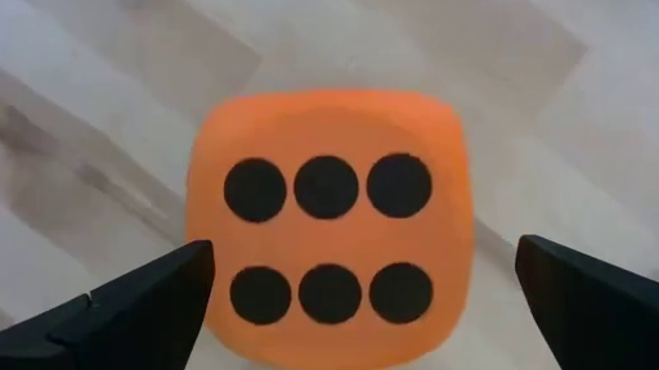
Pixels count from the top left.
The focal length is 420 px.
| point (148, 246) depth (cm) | 20 |
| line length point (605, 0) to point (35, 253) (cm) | 28 |
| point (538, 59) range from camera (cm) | 18 |
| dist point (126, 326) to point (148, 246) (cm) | 14 |
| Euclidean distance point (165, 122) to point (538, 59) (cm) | 17 |
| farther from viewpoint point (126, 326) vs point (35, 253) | point (35, 253) |
